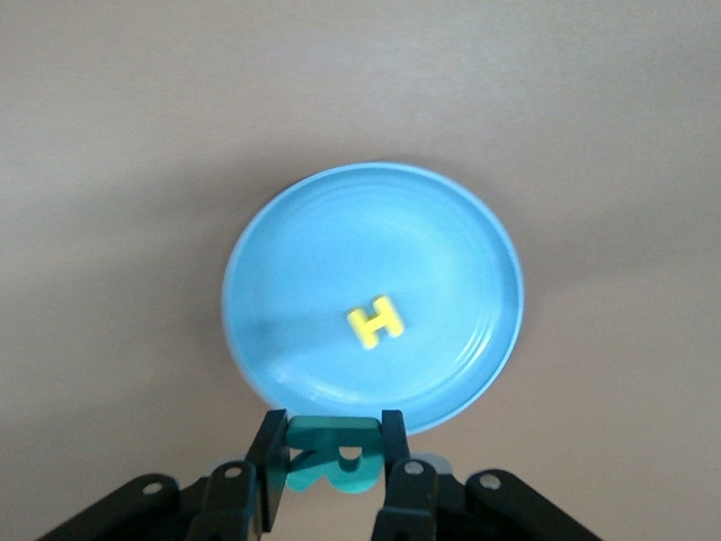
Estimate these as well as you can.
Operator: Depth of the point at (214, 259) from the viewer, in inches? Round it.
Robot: 12 in
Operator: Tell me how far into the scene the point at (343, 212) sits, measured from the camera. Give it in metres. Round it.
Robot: 0.28 m
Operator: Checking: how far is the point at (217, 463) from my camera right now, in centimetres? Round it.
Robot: 35 cm
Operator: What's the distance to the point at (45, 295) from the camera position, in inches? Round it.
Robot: 12 in
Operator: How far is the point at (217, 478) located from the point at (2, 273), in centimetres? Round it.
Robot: 29 cm
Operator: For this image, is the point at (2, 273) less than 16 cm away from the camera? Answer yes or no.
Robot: No
